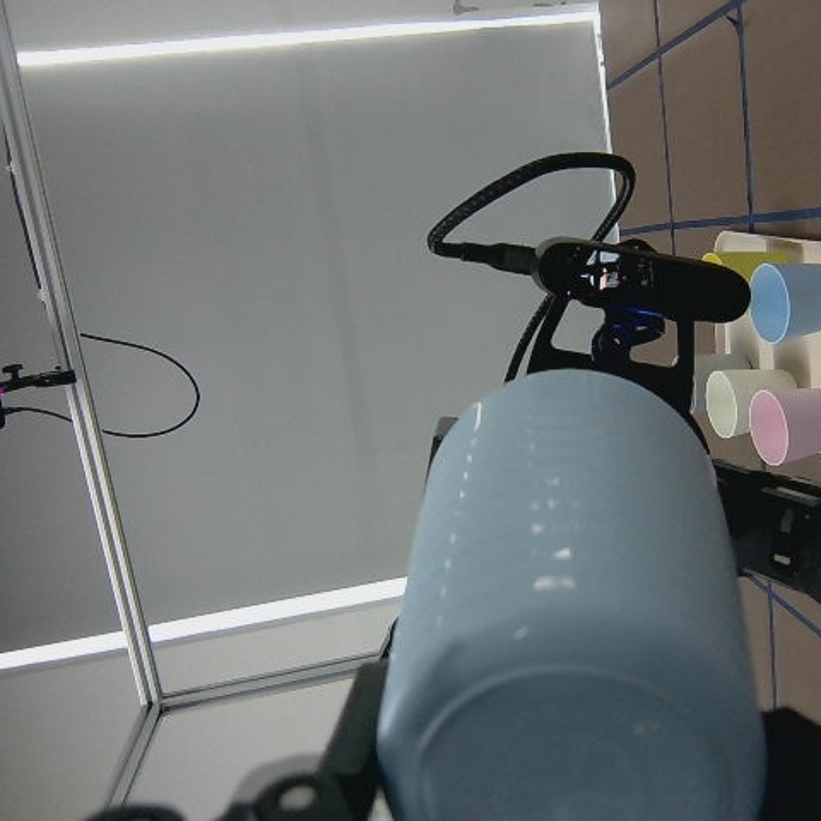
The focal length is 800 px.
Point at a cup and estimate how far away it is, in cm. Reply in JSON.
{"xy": [797, 298], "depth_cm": 72.3}
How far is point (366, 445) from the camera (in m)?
2.360
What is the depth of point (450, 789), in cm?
11.1
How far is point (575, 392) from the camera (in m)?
0.157
